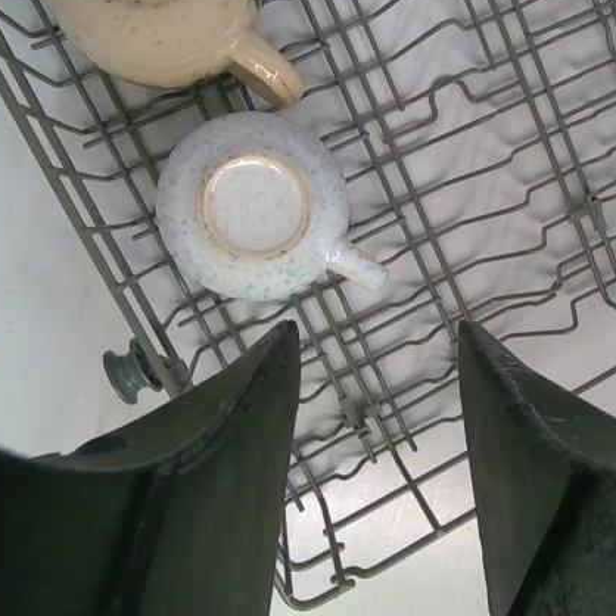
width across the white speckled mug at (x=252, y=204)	0.088 metres
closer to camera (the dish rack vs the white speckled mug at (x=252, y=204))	The white speckled mug
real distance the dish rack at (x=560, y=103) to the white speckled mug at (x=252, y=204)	0.241 metres
